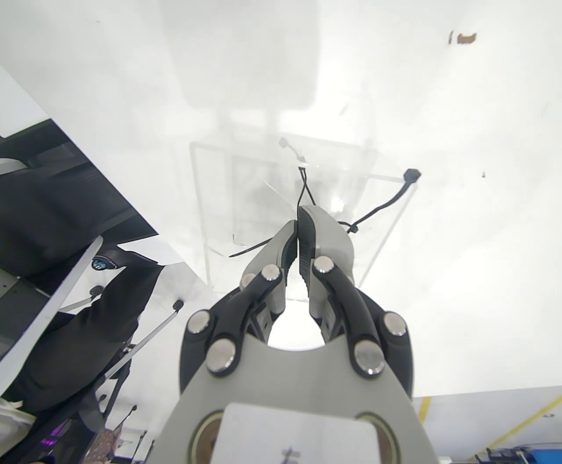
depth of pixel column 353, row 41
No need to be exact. Close to 0.09 metres.
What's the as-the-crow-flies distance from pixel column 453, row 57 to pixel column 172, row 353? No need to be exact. It's about 2.31 metres.
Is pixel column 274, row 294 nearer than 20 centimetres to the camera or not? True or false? True
